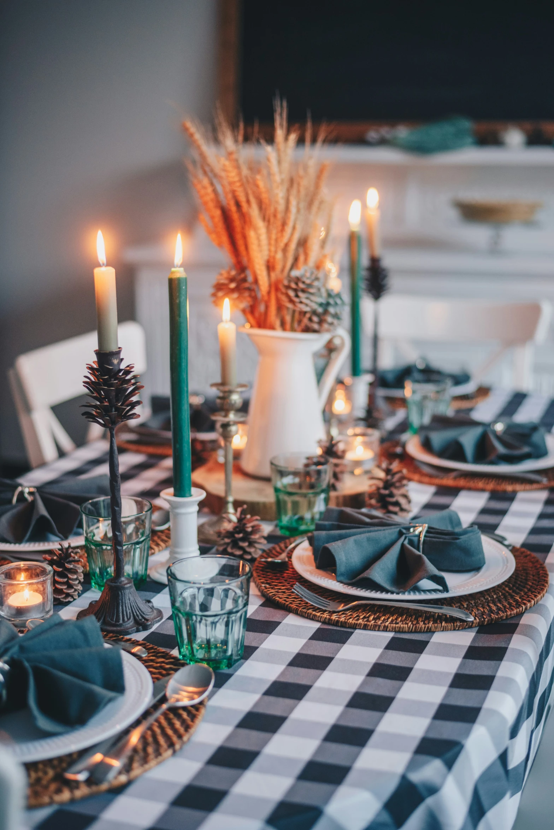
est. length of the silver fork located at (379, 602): 0.6 ft
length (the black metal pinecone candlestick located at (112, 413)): 0.9 ft
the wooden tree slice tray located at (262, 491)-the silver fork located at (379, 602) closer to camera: The silver fork
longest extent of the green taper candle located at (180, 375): 0.9 ft
